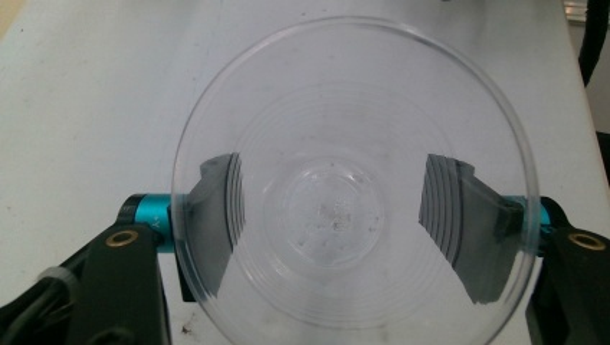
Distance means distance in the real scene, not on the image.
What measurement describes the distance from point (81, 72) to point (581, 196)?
1.306ft

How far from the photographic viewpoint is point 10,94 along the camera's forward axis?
0.27 metres

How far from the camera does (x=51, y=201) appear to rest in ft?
0.74

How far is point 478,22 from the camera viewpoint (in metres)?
0.27

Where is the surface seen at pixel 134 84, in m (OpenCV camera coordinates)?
(-0.144, -0.075, 0.262)

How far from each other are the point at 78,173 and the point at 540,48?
0.38 meters

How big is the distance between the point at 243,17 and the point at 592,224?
0.31 metres

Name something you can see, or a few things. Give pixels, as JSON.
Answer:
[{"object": "clear plastic cup", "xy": [353, 200]}]

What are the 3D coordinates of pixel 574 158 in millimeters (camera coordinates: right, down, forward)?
(188, -10, 216)

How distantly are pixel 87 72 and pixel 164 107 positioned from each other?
0.09 m

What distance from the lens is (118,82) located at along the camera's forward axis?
263 mm

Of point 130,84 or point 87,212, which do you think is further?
point 130,84

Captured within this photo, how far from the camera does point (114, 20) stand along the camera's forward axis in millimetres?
291

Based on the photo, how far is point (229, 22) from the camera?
0.925 feet

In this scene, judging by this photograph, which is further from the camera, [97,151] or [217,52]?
[217,52]

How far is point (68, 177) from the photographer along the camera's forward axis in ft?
0.76

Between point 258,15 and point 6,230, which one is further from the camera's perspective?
point 258,15

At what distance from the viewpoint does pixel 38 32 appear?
291mm
